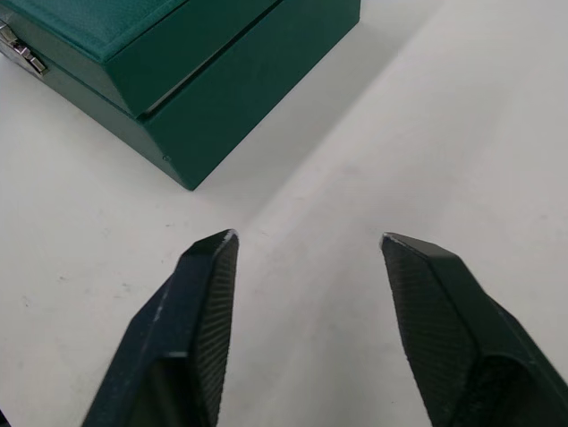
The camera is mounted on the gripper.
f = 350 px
Operator: I want to know how far the box at <204, 80> is from the camera. (Unit: cm)
Robot: 15.3 cm
Operator: Is the surface at <192, 151> less than 23 cm away from where the picture was taken? (Y/N)
Robot: Y
Operator: Estimate the true distance between the surface at <549, 222> and the box at <204, 80>. (Unit: cm)
Robot: 16.4 cm
Operator: Estimate the camera's range to the surface at <377, 42>. (Unit: cm)
Robot: 22.4 cm
Operator: What's the z-distance of the surface at <64, 39> from the camera? (Unit: cm)
Robot: 12.6 cm
Operator: please estimate depth for the surface at <485, 153>
(Unit: cm)
Robot: 17.0 cm
Operator: The surface at <377, 42> is how far from the surface at <74, 302>? (Unit: cm)
Robot: 23.1 cm
